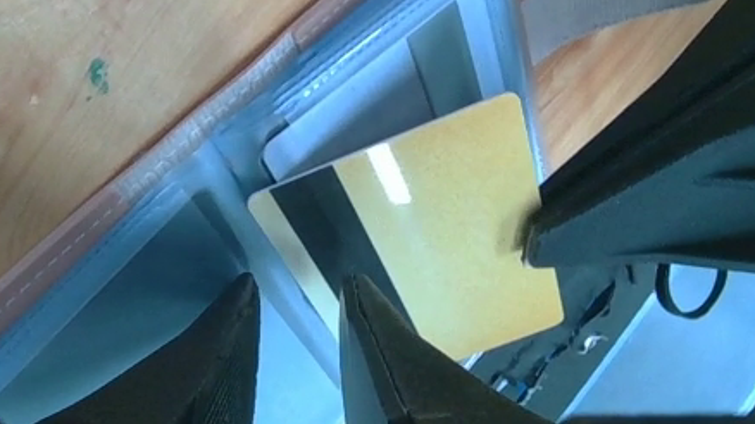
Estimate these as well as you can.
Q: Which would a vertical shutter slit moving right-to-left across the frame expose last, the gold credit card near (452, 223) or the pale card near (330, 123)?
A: the pale card
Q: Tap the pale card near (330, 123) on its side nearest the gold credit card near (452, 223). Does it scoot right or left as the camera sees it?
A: left
